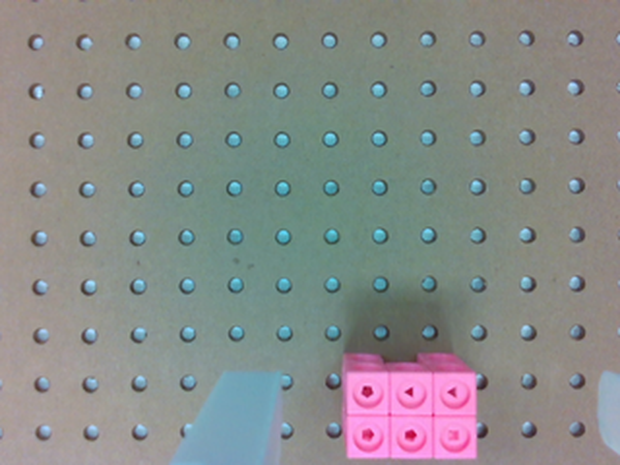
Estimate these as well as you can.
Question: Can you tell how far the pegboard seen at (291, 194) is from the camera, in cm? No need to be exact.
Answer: 39 cm

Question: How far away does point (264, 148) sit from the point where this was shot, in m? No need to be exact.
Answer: 0.39 m

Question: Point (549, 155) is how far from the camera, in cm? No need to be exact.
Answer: 39 cm

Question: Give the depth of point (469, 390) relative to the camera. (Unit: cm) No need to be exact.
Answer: 35 cm

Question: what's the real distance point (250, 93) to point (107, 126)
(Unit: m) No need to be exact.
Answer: 0.10 m

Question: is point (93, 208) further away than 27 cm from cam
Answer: yep

